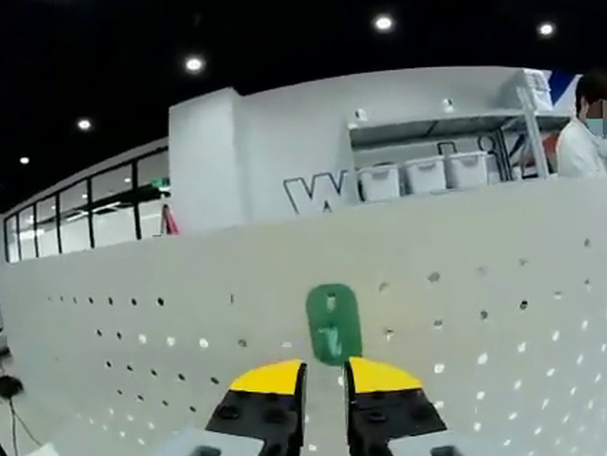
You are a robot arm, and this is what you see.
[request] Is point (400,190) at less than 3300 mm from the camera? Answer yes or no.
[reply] Yes
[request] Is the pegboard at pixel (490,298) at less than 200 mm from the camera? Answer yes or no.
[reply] Yes
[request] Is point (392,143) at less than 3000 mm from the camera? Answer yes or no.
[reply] Yes
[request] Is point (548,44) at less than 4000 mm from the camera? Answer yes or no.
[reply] Yes
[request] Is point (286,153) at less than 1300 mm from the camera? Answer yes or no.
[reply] No
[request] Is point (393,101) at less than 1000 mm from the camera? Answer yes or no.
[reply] No
